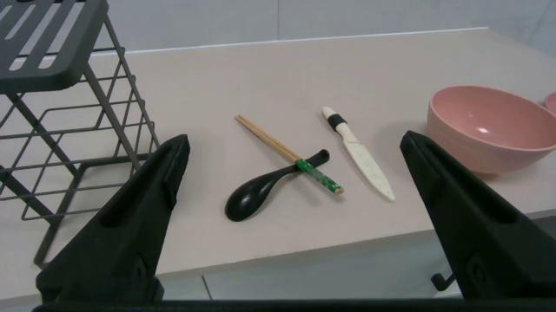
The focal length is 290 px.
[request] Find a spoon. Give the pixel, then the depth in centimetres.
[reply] 264,187, 33.3 centimeters
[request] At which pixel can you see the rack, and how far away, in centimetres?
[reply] 60,113, 49.2 centimeters
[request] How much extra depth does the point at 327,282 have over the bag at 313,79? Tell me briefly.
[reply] I'd need a view that shows the bag, and this one doesn't.
